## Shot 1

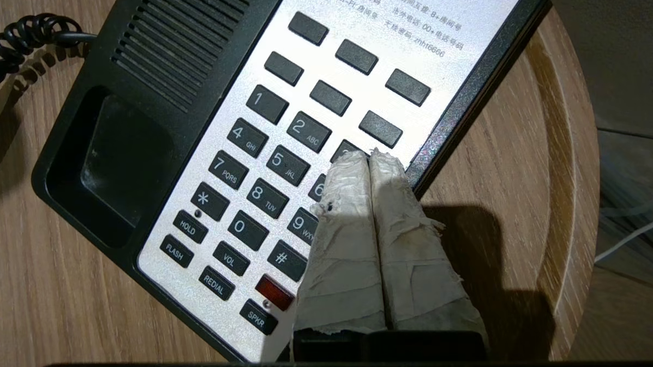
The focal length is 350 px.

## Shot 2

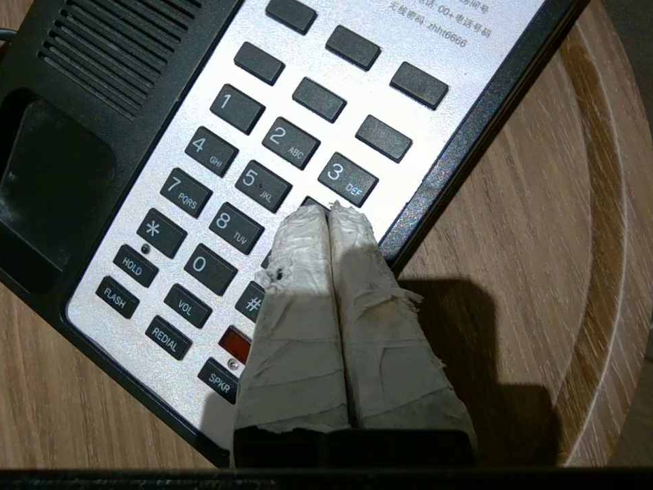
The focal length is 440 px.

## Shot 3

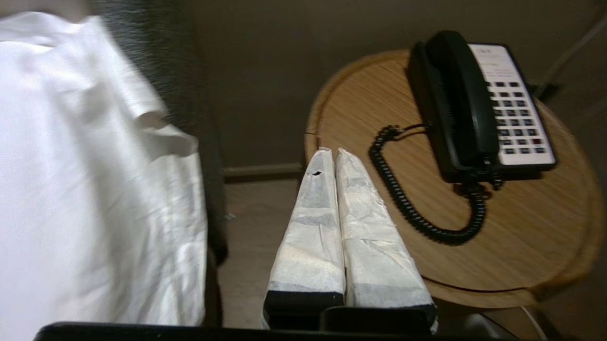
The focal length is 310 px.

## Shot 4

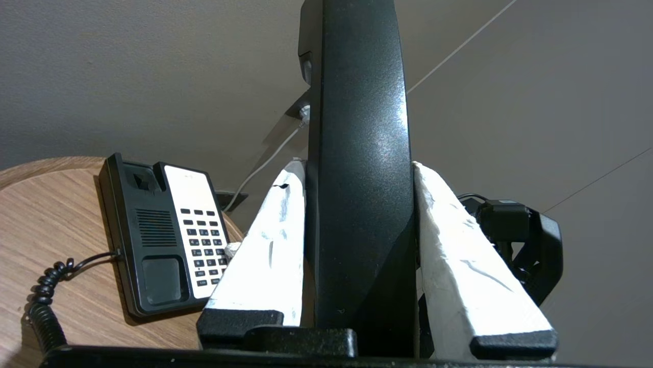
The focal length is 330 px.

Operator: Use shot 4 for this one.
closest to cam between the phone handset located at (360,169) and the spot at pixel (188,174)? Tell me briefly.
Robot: I'd say the phone handset located at (360,169).
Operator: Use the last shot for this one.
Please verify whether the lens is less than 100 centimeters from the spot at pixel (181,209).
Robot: Yes.
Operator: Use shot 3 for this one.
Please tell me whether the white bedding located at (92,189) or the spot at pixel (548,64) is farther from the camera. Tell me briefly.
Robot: The spot at pixel (548,64) is the more distant one.
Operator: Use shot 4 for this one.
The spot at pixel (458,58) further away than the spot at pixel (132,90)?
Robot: Yes.
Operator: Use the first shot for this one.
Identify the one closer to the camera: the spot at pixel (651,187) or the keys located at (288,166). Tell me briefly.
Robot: The keys located at (288,166) is the nearer one.
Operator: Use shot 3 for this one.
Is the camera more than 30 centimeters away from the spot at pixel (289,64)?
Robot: Yes.
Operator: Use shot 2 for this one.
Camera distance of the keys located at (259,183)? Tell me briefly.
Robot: Estimated at 12.6 centimeters.
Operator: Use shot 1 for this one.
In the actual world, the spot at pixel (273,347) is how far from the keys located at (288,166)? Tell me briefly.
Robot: ~6.7 centimeters
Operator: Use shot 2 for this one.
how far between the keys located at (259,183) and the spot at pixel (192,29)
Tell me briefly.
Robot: Approximately 5.2 centimeters.
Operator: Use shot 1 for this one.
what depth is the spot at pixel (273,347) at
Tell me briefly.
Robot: It's 13.2 centimeters away.
